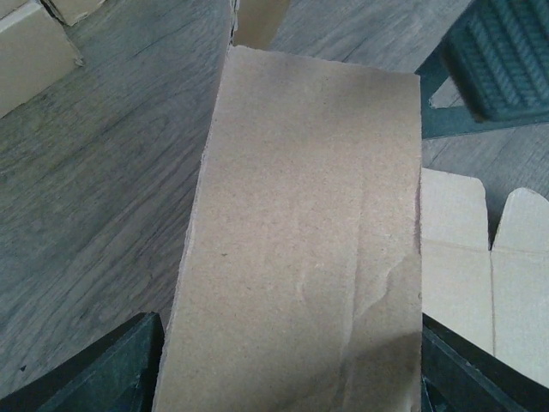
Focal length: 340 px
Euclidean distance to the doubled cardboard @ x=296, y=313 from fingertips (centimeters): 1.8
